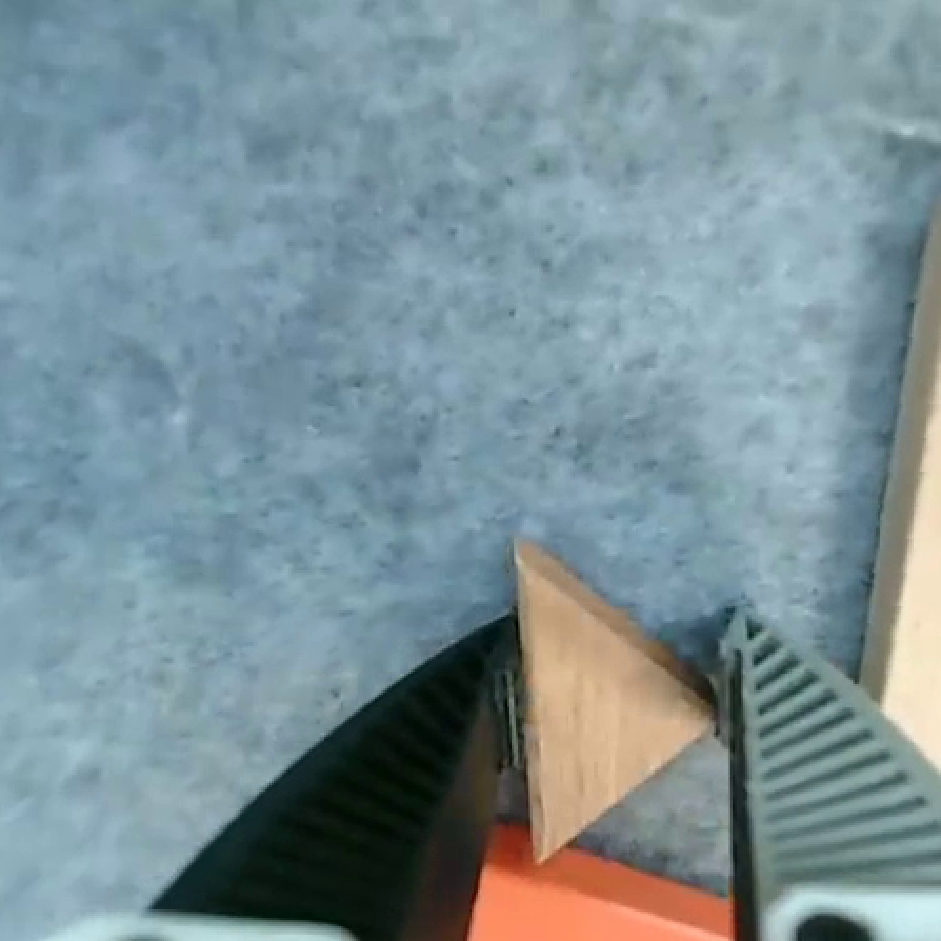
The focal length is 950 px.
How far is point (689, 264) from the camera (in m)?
0.10
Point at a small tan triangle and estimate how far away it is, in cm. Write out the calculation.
Pixel: (611, 704)
Endpoints: (525, 700), (693, 690)
Span in pixels = sqrt((693 - 525)^2 + (700 - 690)^2) = 168 px
Physical span: about 2.2 cm
Depth = focal length * physical span / span in pixels = 950 * 2.2 / 168 = 12.4 cm
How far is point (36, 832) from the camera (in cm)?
13.6
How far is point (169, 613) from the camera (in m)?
0.12
